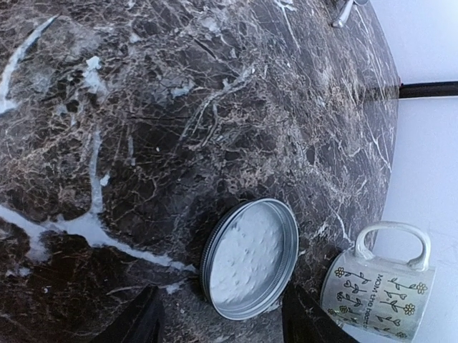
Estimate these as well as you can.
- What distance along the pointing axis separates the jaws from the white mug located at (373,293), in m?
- roughly 0.057 metres
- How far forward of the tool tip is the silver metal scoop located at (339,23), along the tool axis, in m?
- roughly 0.218 metres
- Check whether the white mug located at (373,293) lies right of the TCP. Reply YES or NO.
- YES
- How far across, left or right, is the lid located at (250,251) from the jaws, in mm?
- right: 19 millimetres
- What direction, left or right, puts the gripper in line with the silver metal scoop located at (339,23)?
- right
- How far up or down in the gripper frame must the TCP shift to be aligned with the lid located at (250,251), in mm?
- down: 29 millimetres
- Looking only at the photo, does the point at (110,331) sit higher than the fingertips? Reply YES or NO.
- NO
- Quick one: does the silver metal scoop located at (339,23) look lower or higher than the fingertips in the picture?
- higher
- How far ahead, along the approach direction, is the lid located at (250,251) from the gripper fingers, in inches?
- roughly 2.3 inches
